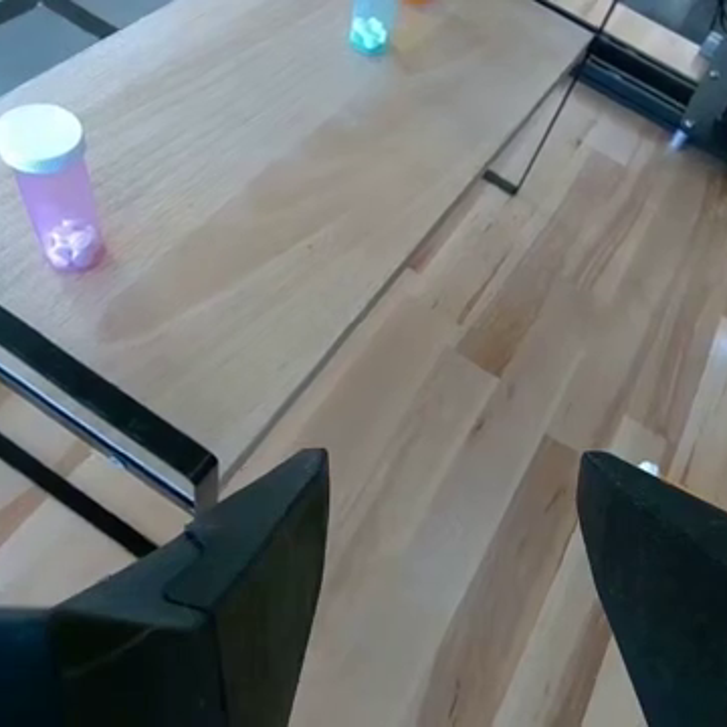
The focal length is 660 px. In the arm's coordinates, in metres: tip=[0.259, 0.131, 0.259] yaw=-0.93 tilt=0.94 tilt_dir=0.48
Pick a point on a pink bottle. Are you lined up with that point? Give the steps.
Pink bottle: pixel (35, 130)
Going straight down, the gripper lands at: (314, 690)
Offset right in the image ≈ -0.121 m
Offset up in the image ≈ 0.136 m
Image right, in the arm's axes = (cos(yaw), sin(yaw)) = (cos(-0.93), sin(-0.93)) = (0.598, -0.802)
Image up, in the arm's axes = (-sin(yaw), cos(yaw)) = (0.802, 0.598)
Move = offset right · image right + offset up · image up = -0.121 · (0.598, -0.802) + 0.136 · (0.802, 0.598) = (0.037, 0.178) m
Target = tip + move = (0.259, 0.131) + (0.037, 0.178) = (0.296, 0.309) m
Length of the move = √(0.037² + 0.178²) = 0.182 m
Lined up (within 0.02 m)? 0.182 ≥ 0.02, so no
